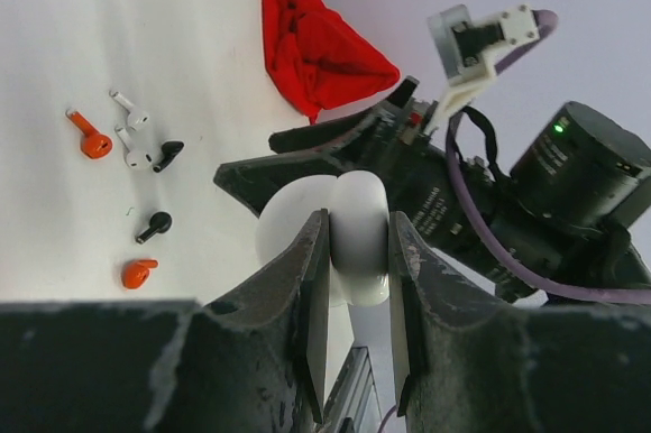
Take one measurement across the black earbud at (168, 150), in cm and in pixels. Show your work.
Real span ~ 2.9 cm
Edges: (152, 169), (177, 141)
Span in pixels = sqrt((177 - 152)**2 + (169 - 141)**2) = 38 px
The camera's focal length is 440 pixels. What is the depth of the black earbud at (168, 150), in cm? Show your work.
Depth = focal length * real span / span in pixels = 440 * 2.9 / 38 = 33.6 cm
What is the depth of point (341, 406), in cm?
64.2
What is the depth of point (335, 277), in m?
0.149
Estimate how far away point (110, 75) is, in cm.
30.3
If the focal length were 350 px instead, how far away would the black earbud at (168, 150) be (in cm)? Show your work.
Depth = focal length * real span / span in pixels = 350 * 2.9 / 38 = 26.7 cm
